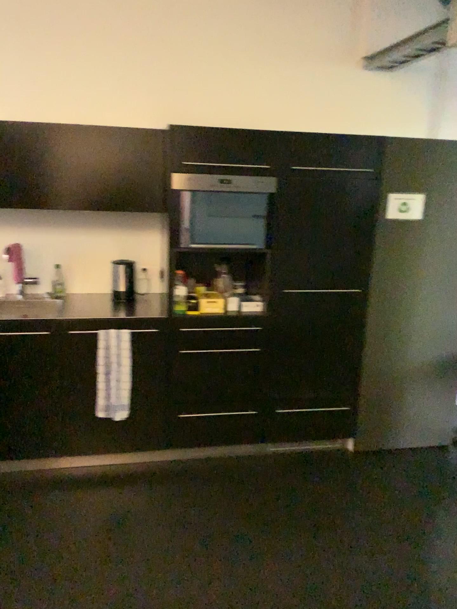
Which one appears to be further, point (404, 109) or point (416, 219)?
point (404, 109)

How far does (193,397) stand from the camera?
2.86 m

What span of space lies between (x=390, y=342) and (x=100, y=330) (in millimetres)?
1705

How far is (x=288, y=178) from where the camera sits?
269 cm

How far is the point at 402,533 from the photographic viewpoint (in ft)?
7.91

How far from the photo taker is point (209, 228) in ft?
8.73

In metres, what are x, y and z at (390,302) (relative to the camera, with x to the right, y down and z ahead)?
(0.96, 0.03, 2.99)

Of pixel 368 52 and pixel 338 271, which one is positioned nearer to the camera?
pixel 338 271

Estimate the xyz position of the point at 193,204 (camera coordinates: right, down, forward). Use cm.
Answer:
(-18, -49, 263)

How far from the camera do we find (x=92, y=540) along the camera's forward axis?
227 cm

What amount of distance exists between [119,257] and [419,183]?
1.84 meters

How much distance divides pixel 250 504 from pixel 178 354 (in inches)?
34.0

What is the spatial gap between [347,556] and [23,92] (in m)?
2.94

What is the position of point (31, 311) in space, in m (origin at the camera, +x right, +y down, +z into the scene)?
(-1.06, 0.07, 2.73)

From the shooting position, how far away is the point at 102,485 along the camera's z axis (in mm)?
2697

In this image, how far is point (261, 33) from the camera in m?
3.07

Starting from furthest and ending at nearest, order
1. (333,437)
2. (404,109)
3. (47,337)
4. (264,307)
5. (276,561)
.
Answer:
(404,109)
(333,437)
(264,307)
(47,337)
(276,561)

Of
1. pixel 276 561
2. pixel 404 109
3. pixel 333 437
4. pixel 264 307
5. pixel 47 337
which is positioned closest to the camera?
pixel 276 561

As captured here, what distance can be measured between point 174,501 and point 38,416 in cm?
85

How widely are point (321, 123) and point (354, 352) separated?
148cm

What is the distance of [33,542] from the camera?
7.36 feet

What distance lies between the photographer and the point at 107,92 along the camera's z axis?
9.70ft

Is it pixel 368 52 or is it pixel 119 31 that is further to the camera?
pixel 368 52
